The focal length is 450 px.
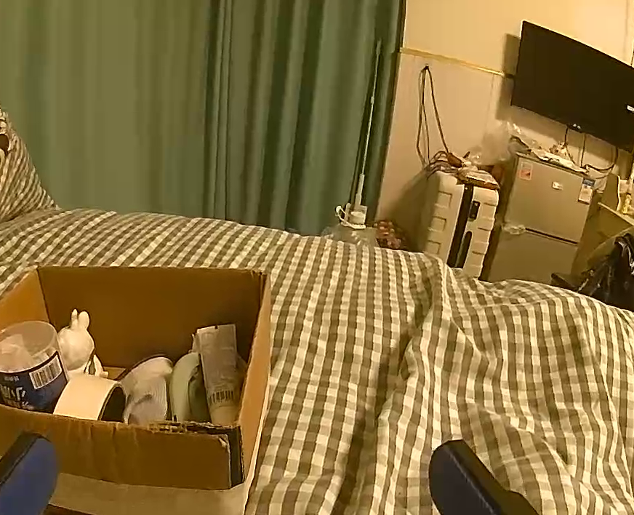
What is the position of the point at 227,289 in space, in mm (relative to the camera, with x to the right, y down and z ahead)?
(-75, 27, 372)

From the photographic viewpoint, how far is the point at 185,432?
201 mm

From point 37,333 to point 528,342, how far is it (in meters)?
0.454

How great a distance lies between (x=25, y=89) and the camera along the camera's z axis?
916 mm

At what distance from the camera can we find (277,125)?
222.7 centimetres

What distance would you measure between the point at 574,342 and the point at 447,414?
0.536ft

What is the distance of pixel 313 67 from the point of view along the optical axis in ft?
6.898

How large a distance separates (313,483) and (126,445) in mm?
143

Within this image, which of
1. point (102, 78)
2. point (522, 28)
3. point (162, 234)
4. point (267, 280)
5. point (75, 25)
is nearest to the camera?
point (267, 280)

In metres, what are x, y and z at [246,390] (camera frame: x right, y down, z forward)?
(-0.038, 0.073, 0.238)

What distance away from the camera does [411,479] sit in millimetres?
295

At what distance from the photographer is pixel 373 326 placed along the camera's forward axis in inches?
18.01

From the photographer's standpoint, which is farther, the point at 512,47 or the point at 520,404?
the point at 512,47

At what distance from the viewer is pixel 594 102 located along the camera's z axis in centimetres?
183.9

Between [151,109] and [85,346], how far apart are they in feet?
4.911

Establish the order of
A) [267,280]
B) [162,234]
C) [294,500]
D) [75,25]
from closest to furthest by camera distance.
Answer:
1. [294,500]
2. [267,280]
3. [162,234]
4. [75,25]

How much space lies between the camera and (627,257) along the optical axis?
1096mm

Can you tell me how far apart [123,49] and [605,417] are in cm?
158.7

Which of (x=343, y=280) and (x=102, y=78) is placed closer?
(x=343, y=280)

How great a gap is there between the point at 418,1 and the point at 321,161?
983 mm

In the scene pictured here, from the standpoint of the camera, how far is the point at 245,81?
7.121ft

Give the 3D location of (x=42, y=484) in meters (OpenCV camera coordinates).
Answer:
(-0.063, 0.052, 0.080)

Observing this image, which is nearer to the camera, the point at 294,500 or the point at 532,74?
the point at 294,500
